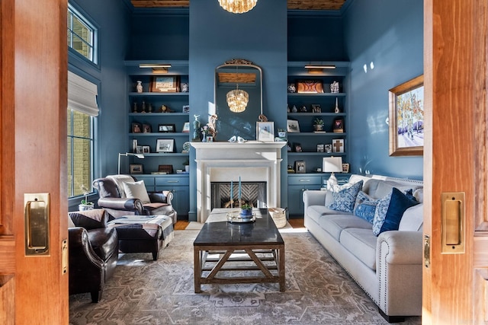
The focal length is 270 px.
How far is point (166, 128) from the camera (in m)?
5.86
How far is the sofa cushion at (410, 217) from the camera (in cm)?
217.4
